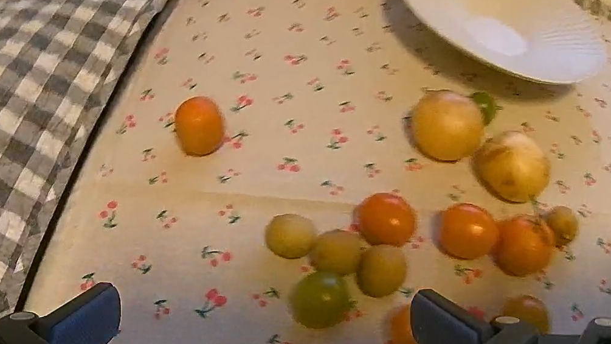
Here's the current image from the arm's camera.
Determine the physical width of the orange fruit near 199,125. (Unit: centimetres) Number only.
3.3
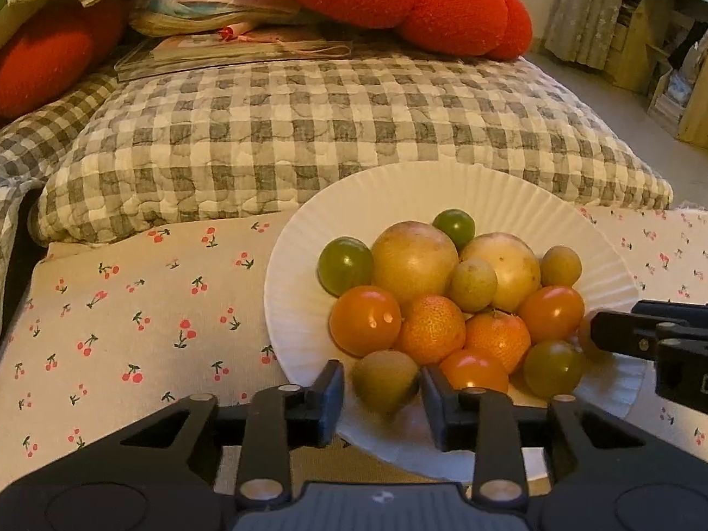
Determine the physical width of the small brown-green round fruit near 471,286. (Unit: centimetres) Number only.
2.4
